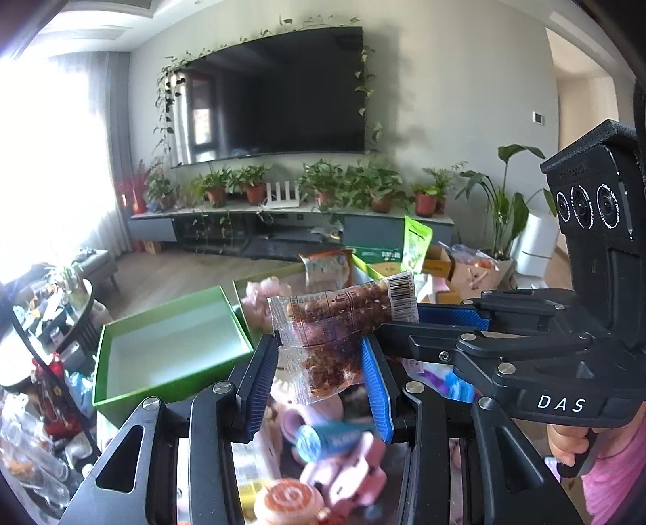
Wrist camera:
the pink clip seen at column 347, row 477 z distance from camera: 0.15 m
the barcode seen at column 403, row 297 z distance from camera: 0.13 m
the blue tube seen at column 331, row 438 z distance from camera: 0.18 m
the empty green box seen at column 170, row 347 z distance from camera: 0.37 m
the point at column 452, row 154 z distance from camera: 1.32 m
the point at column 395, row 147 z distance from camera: 1.40 m
